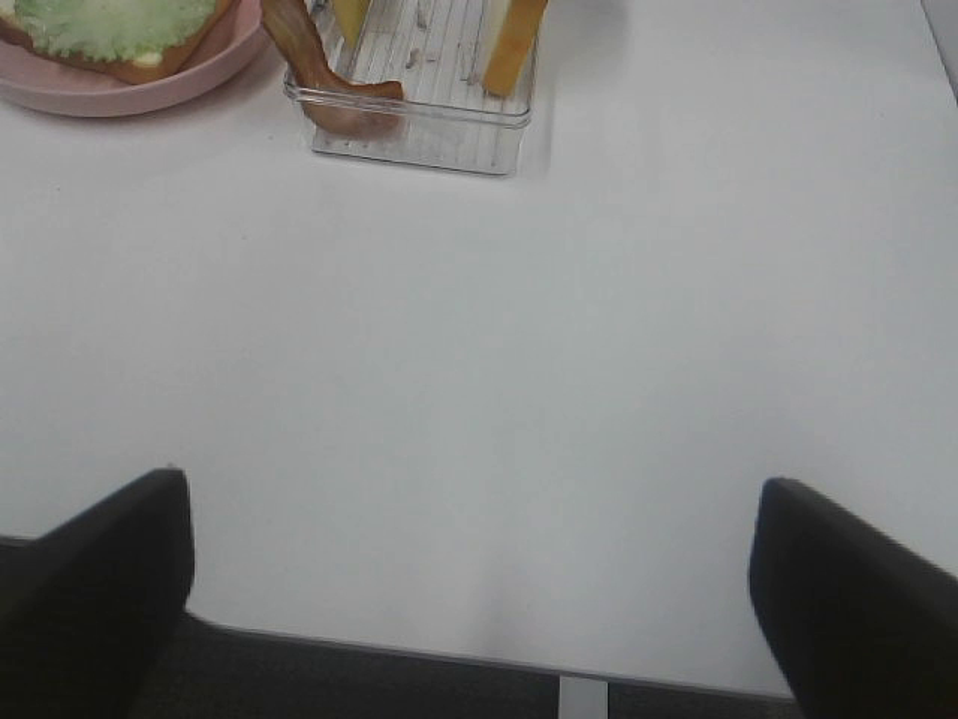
Question: Which direction should the gripper move sideways to give the sandwich seen at [135, 41] a wide berth?
A) left
B) right
Answer: B

Question: Centring the pink plate seen at [45, 86] horizontally in the frame: does it need to travel right or left?
A) right
B) left
Answer: A

